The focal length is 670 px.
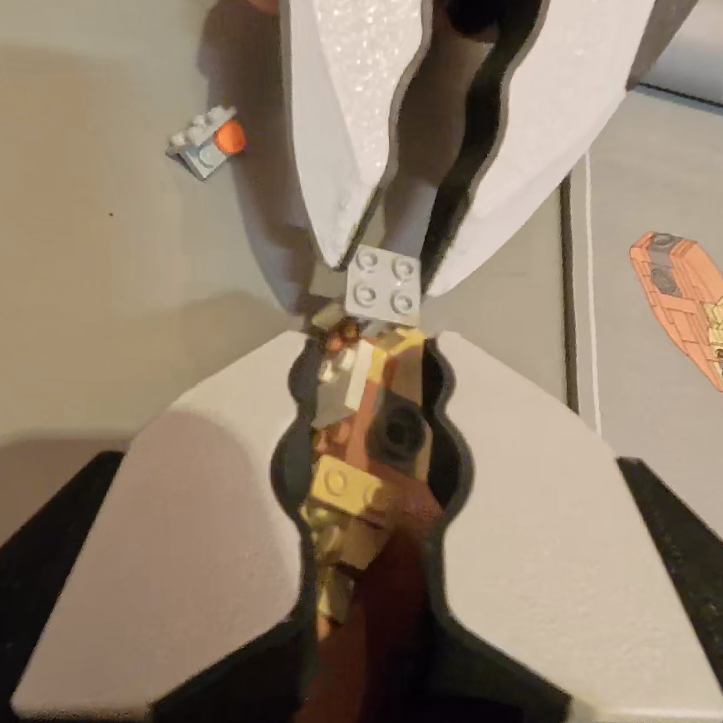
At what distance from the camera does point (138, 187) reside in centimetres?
17.1

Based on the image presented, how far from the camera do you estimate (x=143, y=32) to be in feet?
0.621

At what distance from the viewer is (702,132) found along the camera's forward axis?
226mm

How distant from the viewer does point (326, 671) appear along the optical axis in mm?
138

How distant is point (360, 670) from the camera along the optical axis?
139 millimetres

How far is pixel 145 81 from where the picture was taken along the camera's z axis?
18.4cm

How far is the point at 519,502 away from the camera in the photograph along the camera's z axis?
8.6 centimetres

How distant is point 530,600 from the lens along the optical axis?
7.3cm

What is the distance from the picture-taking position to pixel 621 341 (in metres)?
0.186
